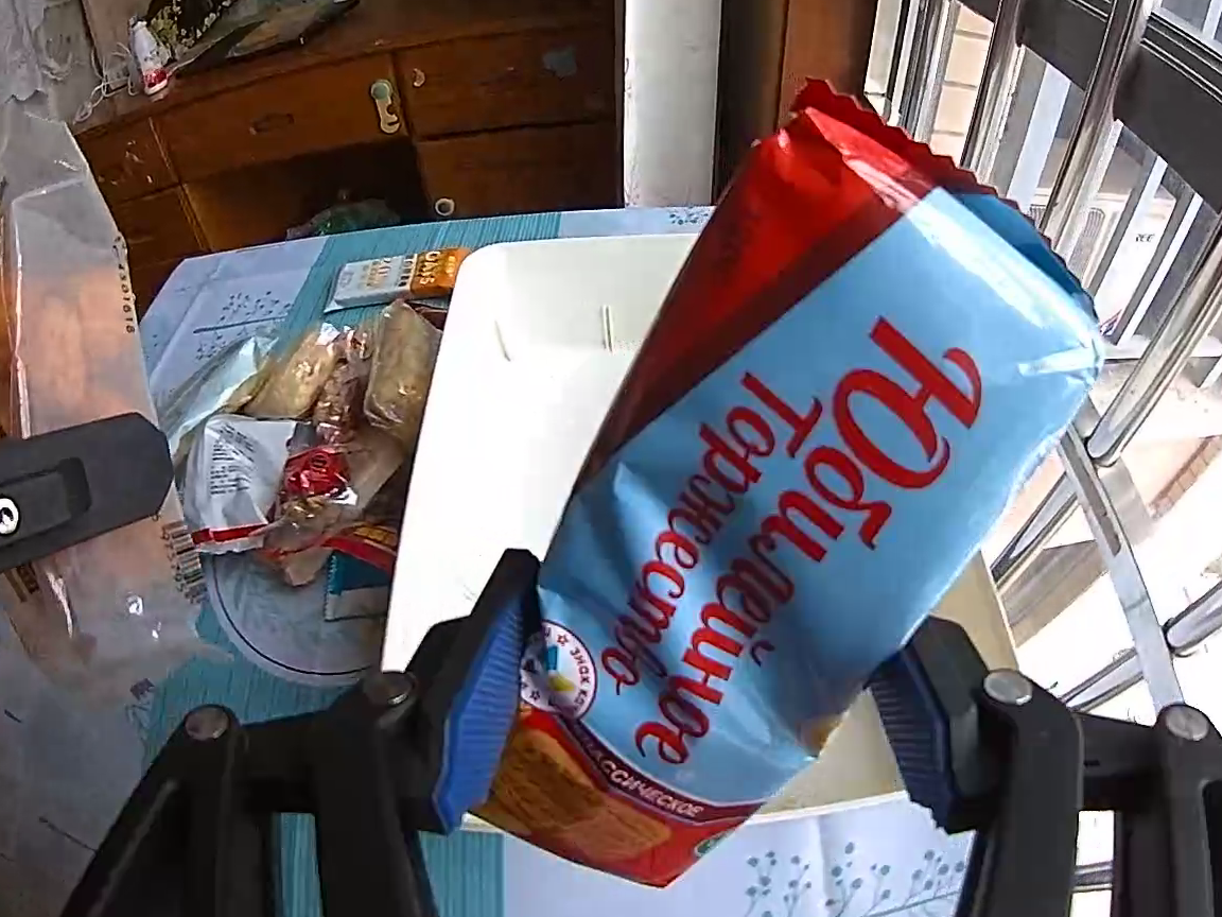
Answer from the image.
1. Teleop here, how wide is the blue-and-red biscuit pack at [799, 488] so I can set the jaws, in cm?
Probably around 5.4 cm.
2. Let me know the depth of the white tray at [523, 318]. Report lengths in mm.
It's about 414 mm away.
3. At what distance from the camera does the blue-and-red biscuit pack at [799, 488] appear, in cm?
It's about 8.3 cm away.
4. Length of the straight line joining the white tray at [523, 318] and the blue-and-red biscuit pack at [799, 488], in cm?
Best guess: 35.8 cm.
